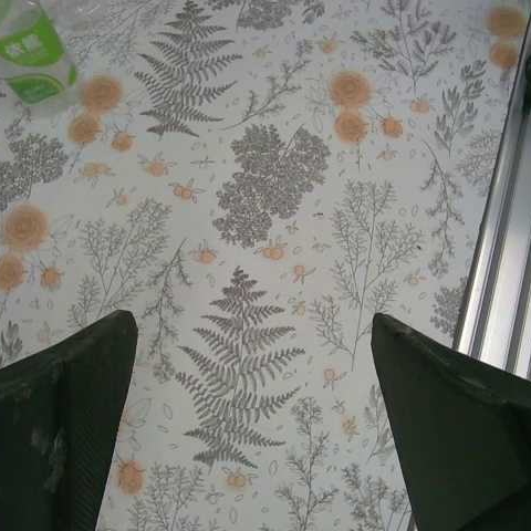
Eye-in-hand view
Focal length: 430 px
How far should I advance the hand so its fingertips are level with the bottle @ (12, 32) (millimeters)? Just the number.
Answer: 257
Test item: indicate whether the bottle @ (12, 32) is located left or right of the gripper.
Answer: left
